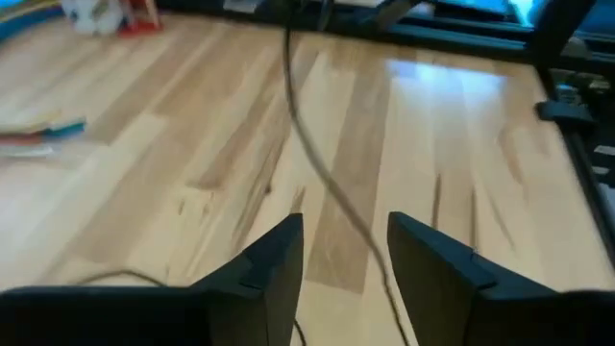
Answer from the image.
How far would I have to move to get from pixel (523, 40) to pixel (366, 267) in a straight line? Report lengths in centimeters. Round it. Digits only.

42

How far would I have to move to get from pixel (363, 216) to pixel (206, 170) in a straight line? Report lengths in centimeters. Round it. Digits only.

15

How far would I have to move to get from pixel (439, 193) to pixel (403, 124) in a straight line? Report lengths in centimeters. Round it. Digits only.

9

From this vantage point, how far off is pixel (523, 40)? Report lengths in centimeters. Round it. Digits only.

44

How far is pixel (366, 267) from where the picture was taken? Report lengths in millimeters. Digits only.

237

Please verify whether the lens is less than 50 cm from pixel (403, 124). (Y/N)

Y

